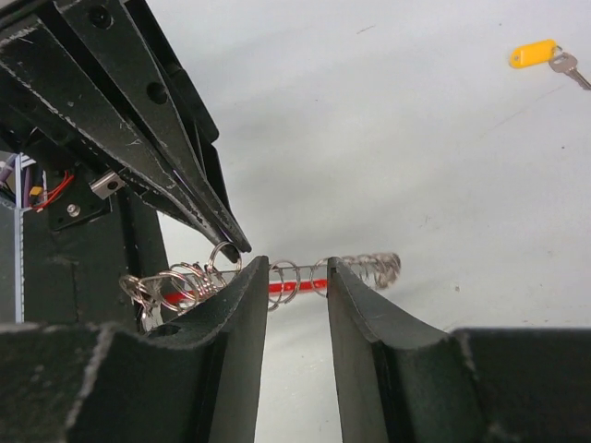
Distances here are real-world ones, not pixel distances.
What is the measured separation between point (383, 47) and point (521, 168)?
0.707ft

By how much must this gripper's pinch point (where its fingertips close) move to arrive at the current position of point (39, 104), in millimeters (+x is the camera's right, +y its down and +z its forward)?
(-109, -67, 2)

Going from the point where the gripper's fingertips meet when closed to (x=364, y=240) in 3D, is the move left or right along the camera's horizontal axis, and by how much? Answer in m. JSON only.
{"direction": "right", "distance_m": 0.063}

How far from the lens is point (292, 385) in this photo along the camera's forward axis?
30.6 centimetres

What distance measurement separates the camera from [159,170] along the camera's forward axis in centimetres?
15.7

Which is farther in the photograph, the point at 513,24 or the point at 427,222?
the point at 513,24

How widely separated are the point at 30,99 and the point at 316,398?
0.28 meters

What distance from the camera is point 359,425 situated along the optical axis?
0.08 metres

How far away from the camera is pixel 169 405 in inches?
1.88

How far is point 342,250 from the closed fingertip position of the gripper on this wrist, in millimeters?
200

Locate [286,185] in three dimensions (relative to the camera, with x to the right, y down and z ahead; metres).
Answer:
(-0.014, -0.040, 0.382)

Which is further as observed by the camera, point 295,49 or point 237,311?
point 295,49

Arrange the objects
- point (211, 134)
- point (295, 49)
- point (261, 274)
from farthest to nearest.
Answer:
point (295, 49) > point (211, 134) > point (261, 274)

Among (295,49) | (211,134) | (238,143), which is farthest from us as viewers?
(295,49)

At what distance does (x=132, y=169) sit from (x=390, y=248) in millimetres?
245

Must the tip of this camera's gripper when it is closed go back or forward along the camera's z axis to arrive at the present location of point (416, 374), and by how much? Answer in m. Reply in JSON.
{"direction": "back", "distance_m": 0.105}

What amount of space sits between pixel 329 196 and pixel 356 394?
30.6 cm

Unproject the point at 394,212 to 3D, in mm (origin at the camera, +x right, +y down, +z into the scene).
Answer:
(92, -11, 351)

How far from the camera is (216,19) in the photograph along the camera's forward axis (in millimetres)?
508

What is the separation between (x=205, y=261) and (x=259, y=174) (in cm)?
10.9

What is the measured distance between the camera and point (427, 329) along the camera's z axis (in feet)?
0.25

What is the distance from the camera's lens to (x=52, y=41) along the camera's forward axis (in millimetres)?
132

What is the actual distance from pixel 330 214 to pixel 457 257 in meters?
0.12

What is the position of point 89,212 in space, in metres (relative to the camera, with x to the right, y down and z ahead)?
(-0.236, -0.012, 0.402)

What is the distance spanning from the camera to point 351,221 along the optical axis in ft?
1.16

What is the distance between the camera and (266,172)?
1.292ft

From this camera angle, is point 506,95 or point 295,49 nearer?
point 506,95
